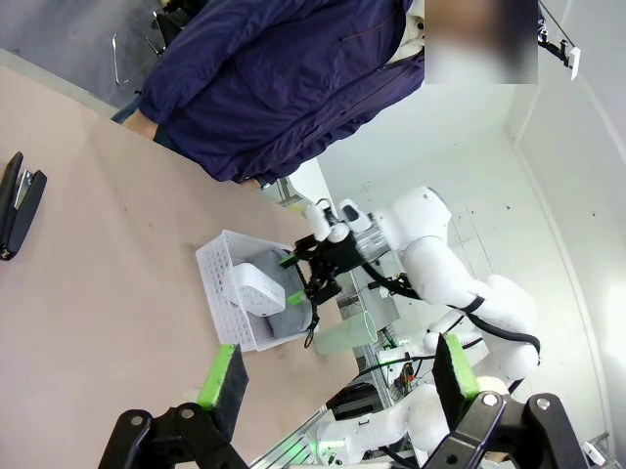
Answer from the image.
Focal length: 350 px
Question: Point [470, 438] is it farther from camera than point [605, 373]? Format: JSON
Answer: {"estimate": false}

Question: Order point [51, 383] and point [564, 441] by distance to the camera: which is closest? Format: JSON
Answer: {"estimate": "point [564, 441]"}

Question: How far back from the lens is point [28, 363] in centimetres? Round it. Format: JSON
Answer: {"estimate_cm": 26}

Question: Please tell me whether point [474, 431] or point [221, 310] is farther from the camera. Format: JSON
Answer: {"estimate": "point [221, 310]"}

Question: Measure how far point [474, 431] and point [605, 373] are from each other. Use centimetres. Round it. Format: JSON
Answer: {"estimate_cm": 371}

